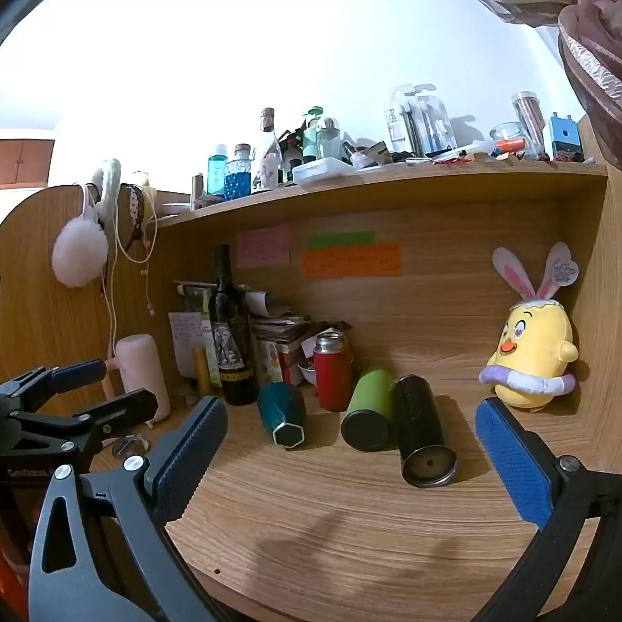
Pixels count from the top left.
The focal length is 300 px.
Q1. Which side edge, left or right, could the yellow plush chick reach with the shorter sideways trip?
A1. Right

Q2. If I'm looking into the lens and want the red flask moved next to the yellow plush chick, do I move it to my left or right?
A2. Left

